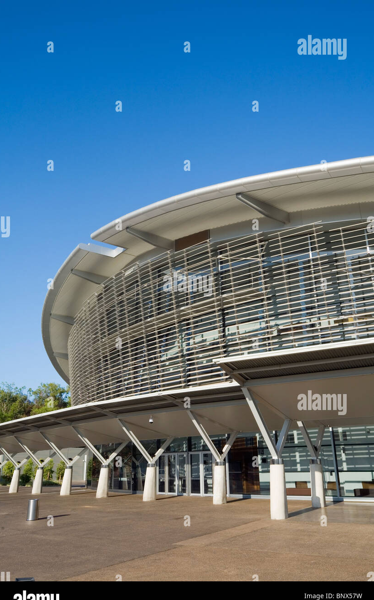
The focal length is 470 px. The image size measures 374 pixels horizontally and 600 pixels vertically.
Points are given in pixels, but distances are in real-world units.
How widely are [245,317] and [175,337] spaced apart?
14.4 feet

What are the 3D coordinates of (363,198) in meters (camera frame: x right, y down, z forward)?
(7.04, -4.03, 18.81)

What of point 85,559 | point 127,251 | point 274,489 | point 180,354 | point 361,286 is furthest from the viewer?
point 127,251

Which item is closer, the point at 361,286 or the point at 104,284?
the point at 361,286

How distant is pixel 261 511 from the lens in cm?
1667

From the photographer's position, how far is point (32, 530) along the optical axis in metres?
13.7

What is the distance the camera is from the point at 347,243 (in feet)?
58.2

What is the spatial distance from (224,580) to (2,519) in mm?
12969

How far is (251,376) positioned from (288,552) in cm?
652

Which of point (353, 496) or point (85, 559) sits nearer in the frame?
point (85, 559)

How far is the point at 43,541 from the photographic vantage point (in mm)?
11326

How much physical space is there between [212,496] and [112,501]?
17.7 ft

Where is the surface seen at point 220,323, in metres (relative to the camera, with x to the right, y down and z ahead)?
(1.40, 0.98, 19.78)

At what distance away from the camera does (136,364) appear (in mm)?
23592

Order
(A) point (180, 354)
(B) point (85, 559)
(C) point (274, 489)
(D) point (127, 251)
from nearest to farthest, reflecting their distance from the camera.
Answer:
(B) point (85, 559), (C) point (274, 489), (A) point (180, 354), (D) point (127, 251)

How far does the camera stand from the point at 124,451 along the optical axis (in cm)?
3098

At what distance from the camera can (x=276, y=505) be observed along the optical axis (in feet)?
46.3

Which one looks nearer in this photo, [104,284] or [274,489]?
[274,489]

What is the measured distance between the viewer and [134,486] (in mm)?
29880

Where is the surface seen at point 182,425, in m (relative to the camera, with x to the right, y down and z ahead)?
(-0.20, 6.18, 23.16)

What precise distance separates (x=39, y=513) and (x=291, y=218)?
16.0 metres

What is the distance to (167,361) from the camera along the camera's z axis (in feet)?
72.3
